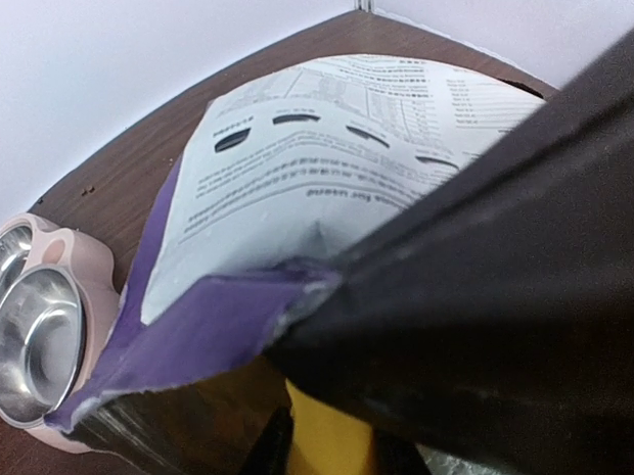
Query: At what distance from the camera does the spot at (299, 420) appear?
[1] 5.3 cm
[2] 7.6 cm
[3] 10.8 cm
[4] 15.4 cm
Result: 2
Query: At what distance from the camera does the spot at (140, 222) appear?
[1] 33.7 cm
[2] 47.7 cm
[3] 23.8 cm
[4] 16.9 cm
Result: 1
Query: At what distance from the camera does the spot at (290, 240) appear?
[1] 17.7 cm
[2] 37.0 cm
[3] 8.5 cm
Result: 3
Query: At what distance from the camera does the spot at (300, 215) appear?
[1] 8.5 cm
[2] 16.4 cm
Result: 1
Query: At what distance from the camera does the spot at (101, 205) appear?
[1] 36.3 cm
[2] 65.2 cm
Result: 1
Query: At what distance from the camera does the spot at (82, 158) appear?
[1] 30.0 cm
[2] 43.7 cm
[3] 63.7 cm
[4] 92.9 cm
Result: 2
